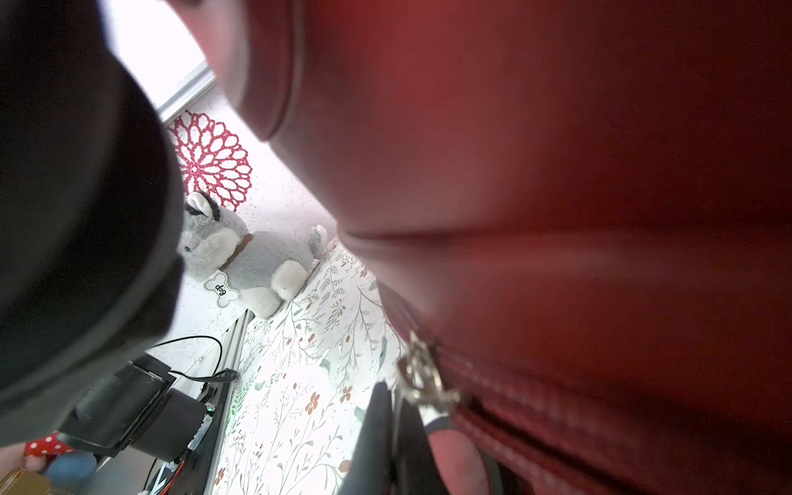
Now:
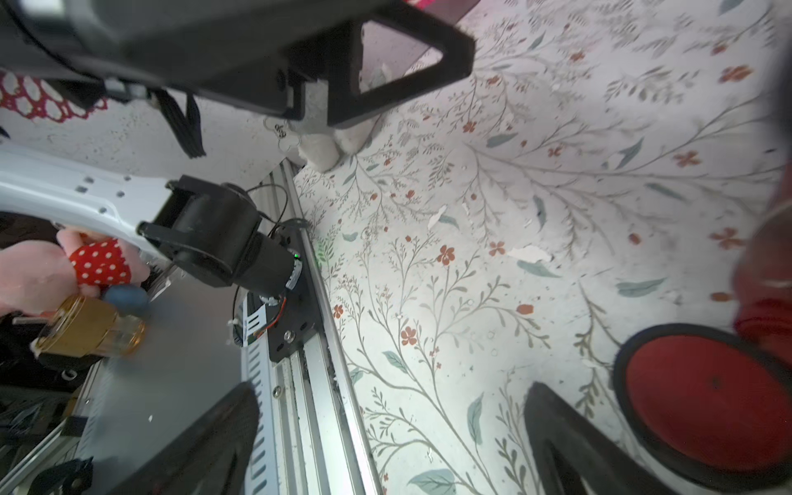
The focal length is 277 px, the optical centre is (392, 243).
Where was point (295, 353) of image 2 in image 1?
out of view
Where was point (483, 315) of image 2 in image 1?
[315, 475]
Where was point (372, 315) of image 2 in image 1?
[241, 480]
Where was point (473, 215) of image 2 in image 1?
[342, 358]
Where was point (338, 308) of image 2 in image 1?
[221, 472]
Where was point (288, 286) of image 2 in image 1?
[190, 447]
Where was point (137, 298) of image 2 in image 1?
[84, 467]
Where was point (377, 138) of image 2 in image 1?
[310, 284]
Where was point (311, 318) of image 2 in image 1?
[194, 486]
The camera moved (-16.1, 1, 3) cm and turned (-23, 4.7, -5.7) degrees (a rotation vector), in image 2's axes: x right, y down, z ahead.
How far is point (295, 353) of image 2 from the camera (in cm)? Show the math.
In image 1: out of view, so can't triangulate
Depth ≈ 30.5 cm
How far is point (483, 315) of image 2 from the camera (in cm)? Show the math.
In image 1: (315, 475)
Lens distortion: small, but non-square pixels can throw off triangulation
Depth ≈ 21.9 cm
